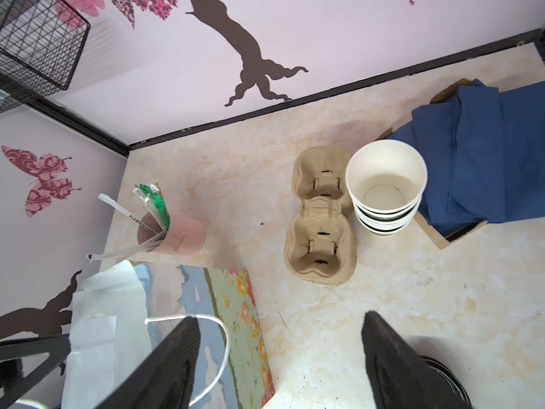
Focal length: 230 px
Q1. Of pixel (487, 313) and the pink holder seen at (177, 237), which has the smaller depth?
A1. pixel (487, 313)

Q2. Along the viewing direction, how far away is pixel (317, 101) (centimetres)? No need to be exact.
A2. Roughly 57 centimetres from the viewpoint.

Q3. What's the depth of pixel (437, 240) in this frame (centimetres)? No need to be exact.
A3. About 36 centimetres.

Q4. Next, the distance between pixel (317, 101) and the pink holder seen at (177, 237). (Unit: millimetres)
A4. I get 453 millimetres.

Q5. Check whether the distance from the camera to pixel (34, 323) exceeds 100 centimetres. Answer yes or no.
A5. no

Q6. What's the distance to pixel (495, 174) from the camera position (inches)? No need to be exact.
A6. Maybe 13 inches.

